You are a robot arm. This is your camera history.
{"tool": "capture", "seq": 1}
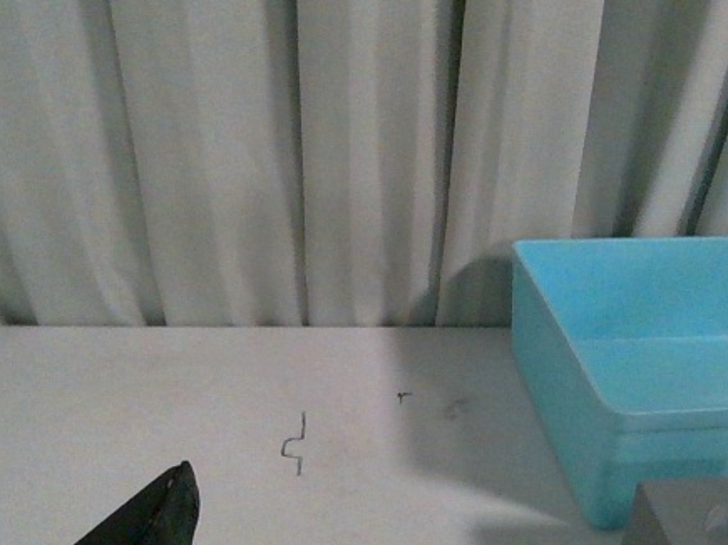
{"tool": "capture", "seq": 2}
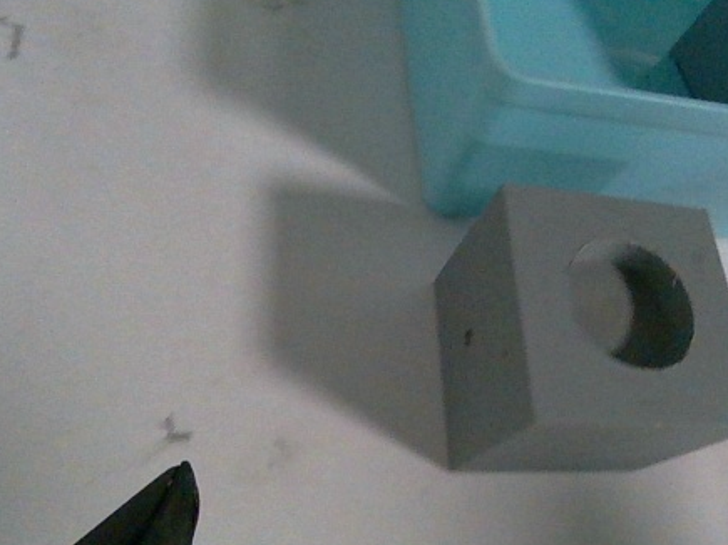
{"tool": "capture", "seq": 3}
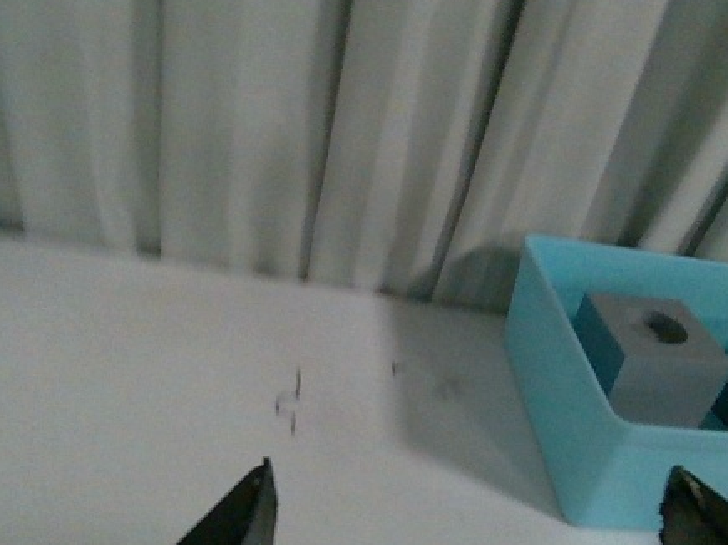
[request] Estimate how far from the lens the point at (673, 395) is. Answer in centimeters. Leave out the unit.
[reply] 49.1
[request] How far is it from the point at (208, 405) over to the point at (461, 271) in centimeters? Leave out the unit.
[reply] 26.5
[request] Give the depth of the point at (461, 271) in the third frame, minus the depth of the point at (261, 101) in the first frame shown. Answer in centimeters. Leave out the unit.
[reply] 8.3
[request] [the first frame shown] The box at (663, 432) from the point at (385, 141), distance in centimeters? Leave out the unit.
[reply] 30.7
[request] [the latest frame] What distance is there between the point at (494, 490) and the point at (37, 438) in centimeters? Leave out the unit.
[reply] 30.6
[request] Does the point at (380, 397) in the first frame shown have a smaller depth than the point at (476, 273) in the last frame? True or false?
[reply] true
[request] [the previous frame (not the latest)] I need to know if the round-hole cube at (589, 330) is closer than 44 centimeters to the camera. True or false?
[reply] true
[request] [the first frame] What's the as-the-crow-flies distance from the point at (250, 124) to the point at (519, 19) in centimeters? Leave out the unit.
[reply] 21.9
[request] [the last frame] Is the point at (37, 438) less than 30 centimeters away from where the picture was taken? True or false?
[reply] false
